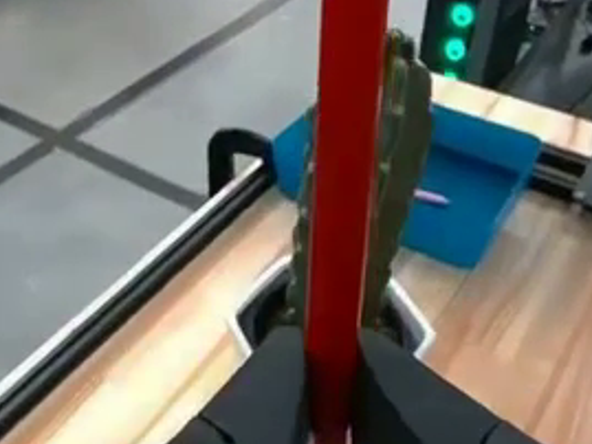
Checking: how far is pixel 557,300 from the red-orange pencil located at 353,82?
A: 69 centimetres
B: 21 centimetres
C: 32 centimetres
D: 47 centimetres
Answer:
A
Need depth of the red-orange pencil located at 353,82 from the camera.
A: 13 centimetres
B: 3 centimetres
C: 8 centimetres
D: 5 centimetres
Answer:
C
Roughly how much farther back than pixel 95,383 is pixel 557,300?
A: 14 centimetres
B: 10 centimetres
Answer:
B
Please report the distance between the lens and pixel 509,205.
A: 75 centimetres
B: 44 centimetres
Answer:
A
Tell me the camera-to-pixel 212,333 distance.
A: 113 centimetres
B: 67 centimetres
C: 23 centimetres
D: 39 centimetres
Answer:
B
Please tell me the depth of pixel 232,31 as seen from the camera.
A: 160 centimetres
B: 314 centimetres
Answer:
B
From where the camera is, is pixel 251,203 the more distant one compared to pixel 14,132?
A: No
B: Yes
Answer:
A
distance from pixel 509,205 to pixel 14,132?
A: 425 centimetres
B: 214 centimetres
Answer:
B
